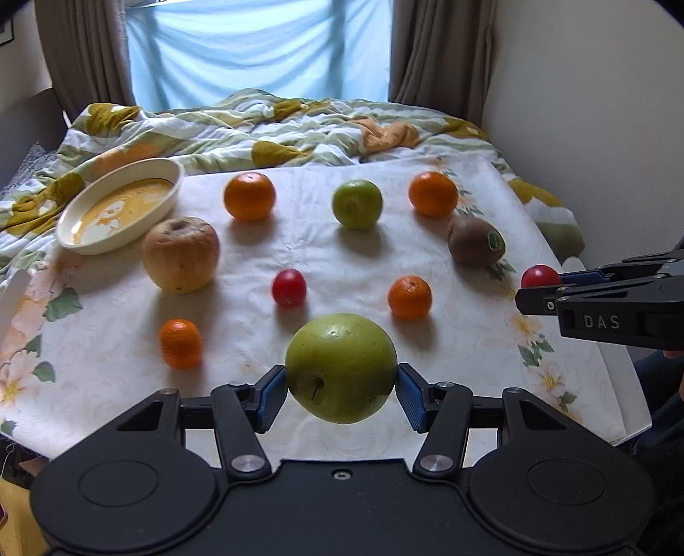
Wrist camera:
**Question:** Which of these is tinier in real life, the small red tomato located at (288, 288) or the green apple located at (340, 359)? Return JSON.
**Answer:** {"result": "small red tomato"}

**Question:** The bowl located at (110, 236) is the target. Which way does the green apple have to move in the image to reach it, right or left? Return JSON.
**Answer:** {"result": "left"}

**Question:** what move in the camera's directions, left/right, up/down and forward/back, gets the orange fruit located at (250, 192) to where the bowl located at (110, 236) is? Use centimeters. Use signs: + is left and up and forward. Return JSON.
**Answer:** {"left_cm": 14.7, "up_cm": -4.3, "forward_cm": -3.9}

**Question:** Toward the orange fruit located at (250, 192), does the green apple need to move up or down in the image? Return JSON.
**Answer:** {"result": "up"}

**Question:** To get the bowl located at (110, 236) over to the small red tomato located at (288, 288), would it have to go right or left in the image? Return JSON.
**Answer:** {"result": "right"}

